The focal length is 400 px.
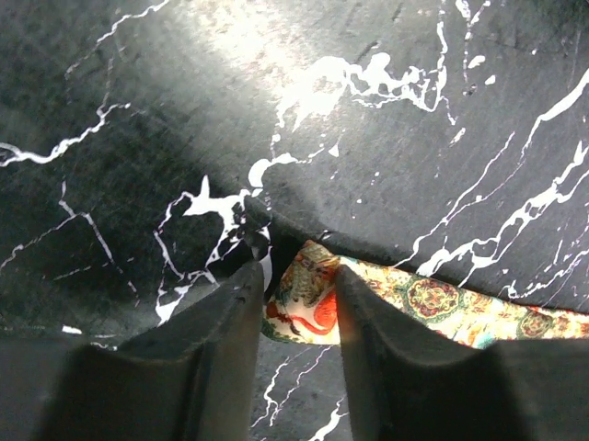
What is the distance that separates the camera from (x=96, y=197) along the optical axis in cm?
11.8

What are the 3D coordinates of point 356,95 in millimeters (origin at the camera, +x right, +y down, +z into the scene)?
(21, -43, 135)

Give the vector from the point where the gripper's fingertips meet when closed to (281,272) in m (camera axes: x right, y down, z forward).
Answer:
(-0.006, 0.001, 0.008)

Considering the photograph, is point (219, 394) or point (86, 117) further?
point (86, 117)

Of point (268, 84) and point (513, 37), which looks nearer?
point (268, 84)

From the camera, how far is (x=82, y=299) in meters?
0.131

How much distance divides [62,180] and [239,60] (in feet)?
0.200

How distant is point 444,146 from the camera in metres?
0.160

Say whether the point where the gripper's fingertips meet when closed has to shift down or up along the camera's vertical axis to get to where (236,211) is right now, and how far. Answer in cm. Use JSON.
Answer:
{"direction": "up", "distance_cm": 2.2}

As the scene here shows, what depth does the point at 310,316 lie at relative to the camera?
0.149 metres

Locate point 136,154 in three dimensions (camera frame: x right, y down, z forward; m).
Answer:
(-0.046, -0.019, 0.117)

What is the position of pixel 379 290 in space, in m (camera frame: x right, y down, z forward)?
(0.036, 0.030, 0.168)

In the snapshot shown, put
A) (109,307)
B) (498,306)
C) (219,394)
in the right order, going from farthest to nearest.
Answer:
(498,306)
(109,307)
(219,394)

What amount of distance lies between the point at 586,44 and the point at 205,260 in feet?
0.592

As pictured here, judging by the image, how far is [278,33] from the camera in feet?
0.384

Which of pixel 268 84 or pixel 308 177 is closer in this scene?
pixel 268 84

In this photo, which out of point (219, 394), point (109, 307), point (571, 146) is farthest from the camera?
point (571, 146)

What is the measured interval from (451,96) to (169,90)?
10.3 cm

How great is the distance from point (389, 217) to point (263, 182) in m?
0.059

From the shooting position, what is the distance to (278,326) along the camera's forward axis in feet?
0.500

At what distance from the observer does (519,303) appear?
9.38 inches

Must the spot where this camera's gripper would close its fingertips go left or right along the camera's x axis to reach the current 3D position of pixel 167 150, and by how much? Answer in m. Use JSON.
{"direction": "left", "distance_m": 0.039}

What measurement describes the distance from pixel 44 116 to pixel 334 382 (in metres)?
0.171

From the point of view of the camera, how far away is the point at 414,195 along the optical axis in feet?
0.544

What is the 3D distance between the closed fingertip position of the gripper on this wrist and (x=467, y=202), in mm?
88

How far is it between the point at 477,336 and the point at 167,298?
0.526 feet

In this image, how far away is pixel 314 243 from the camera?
0.154 metres
